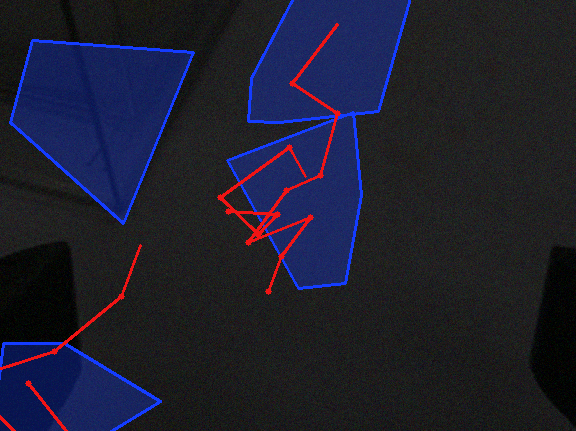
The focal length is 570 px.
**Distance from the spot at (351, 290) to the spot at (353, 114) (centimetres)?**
6.0

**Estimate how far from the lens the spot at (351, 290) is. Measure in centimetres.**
13.9

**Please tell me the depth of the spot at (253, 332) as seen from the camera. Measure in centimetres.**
13.0

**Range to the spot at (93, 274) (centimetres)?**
13.5

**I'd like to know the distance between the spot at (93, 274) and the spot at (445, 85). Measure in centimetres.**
12.1

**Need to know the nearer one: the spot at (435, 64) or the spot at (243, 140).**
spot at (243, 140)

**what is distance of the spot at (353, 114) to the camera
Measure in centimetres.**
17.4

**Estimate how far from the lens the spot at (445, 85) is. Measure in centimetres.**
18.4

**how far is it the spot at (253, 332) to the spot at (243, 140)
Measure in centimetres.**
5.9

